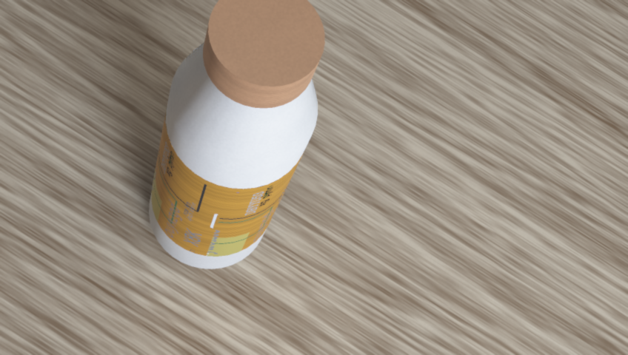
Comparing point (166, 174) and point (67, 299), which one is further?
point (67, 299)

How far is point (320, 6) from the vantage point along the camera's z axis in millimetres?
451

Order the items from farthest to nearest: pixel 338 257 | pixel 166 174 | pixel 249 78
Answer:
1. pixel 338 257
2. pixel 166 174
3. pixel 249 78

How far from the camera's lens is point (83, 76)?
42.0 cm

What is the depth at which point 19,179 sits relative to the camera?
400mm

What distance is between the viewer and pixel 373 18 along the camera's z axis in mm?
454

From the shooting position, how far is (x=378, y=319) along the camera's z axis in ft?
1.336

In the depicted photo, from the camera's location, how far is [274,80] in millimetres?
282

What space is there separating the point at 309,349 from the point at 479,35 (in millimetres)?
151

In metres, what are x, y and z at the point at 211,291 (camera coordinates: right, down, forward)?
(-0.036, 0.040, 0.399)

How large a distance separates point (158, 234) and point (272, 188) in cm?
7.5

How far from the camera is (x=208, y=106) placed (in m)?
0.302

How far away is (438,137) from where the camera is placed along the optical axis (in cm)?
43.9

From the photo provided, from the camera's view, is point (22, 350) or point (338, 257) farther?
point (338, 257)

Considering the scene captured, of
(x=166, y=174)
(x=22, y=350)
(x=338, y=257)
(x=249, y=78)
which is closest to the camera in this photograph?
(x=249, y=78)

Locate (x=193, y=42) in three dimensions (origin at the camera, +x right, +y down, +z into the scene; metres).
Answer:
(-0.046, -0.052, 0.434)

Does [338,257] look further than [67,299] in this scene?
Yes

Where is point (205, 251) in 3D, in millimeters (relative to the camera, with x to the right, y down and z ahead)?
(-37, 25, 384)

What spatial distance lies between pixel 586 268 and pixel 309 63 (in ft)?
0.625

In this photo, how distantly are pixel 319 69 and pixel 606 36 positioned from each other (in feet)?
0.412

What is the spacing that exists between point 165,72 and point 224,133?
0.129 metres

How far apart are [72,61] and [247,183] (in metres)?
0.128

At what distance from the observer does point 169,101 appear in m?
0.319
